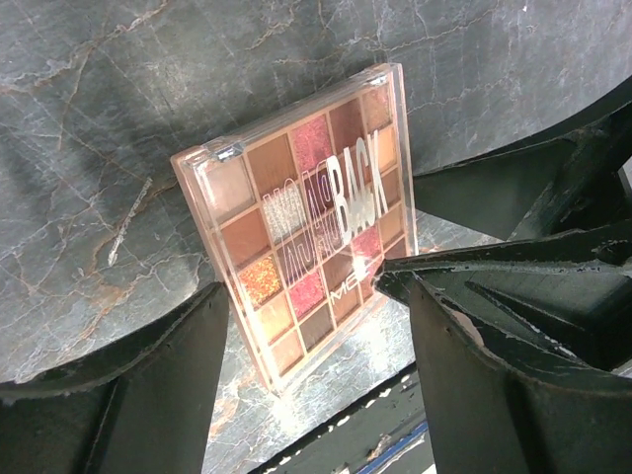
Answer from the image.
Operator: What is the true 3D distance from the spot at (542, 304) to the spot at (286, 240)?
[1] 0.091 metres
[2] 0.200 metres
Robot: [1]
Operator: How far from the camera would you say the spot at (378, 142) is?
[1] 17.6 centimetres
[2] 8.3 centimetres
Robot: [1]
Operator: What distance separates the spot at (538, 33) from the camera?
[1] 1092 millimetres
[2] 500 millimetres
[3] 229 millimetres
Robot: [3]
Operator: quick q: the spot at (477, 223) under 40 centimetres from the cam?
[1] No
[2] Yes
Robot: [2]
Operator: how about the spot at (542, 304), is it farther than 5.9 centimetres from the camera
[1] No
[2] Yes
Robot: [2]
